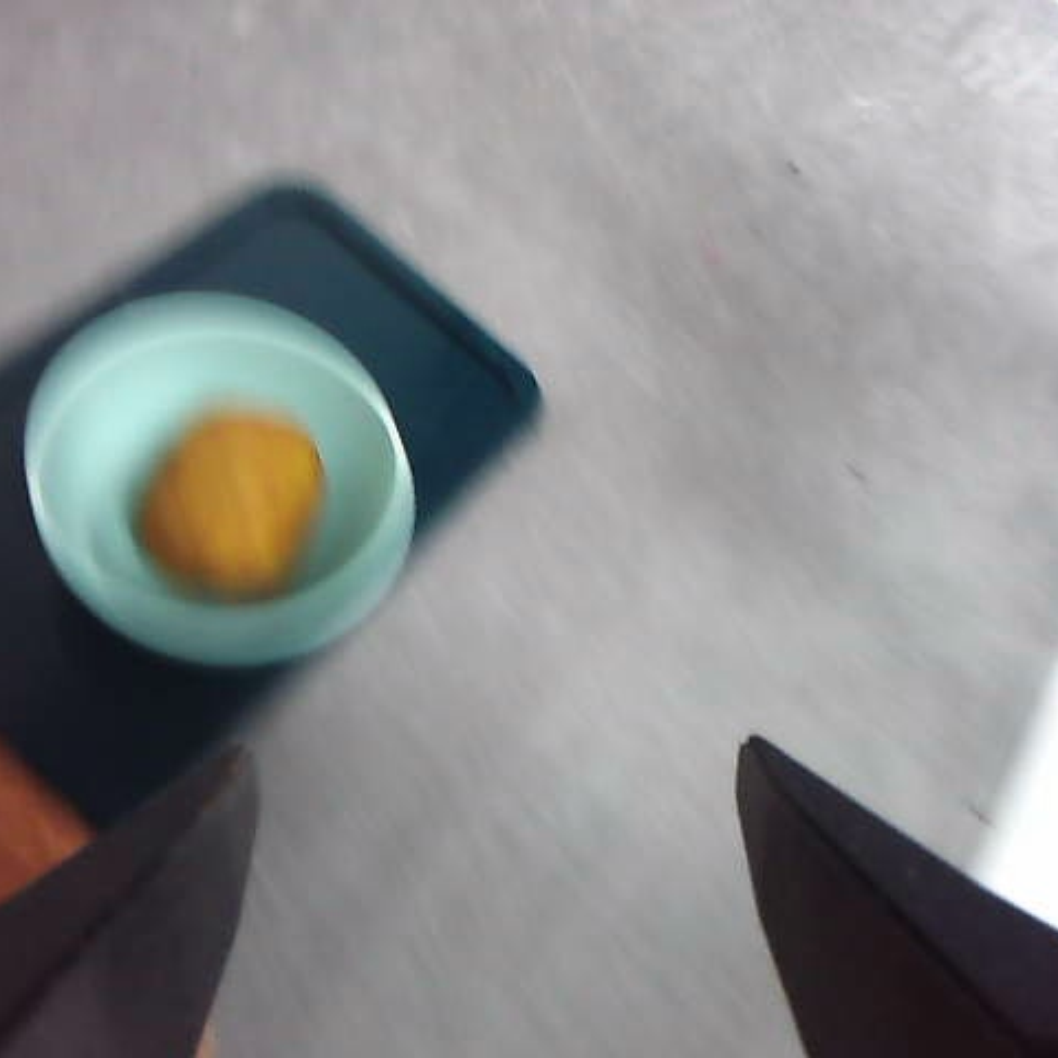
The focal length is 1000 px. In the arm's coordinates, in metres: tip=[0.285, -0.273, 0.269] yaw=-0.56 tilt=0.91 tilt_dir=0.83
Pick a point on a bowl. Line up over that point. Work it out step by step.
Bowl: pixel (173, 358)
Where the gripper would land: (340, 992)
Offset right in the picture ≈ -0.081 m
Offset up in the picture ≈ 0.206 m
Picture right, in the arm's axes = (cos(yaw), sin(yaw)) = (cos(-0.56), sin(-0.56)) = (0.847, -0.531)
Picture up, in the arm's axes = (-sin(yaw), cos(yaw)) = (0.531, 0.847)
Move = offset right · picture right + offset up · picture up = -0.081 · (0.847, -0.531) + 0.206 · (0.531, 0.847) = (0.041, 0.217) m
Goal = tip + move = (0.285, -0.273) + (0.041, 0.217) = (0.326, -0.056) m
Distance to move = √(0.041² + 0.217²) = 0.221 m
Lined up to begin with (within 0.02 m)? 0.221 ≥ 0.02, so no
